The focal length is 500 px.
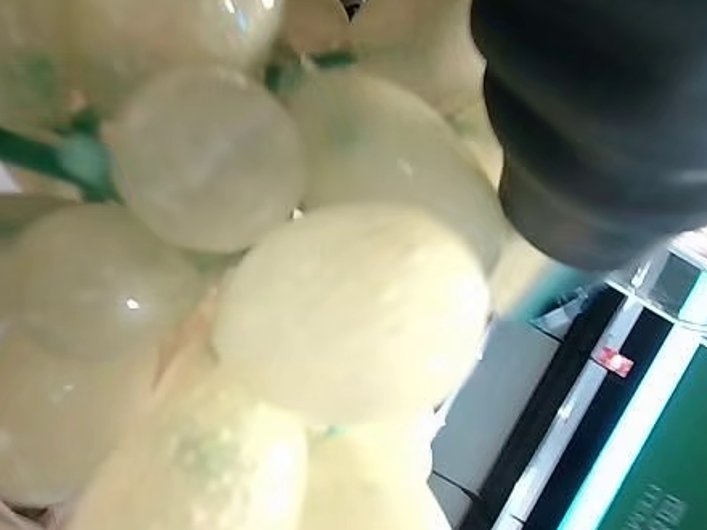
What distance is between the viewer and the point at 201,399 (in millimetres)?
79

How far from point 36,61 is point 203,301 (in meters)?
0.04

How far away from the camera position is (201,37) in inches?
2.82

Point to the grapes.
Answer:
(259, 251)

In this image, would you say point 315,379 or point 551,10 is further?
point 315,379

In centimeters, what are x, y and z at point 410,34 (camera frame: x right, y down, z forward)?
(1.0, -4.2, 8.9)

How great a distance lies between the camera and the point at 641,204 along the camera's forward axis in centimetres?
6.3

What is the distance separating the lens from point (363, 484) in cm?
8.5

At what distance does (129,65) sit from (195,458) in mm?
57

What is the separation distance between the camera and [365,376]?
0.253ft

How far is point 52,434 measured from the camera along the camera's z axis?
0.09 metres

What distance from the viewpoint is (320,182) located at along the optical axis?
7.9 cm

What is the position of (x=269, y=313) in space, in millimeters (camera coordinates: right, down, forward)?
(-13, 7, 78)

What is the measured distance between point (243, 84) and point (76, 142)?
0.100ft

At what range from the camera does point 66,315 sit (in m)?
0.08

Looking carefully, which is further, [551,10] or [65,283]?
[65,283]

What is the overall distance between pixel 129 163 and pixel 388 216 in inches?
1.52

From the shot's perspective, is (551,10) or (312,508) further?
(312,508)
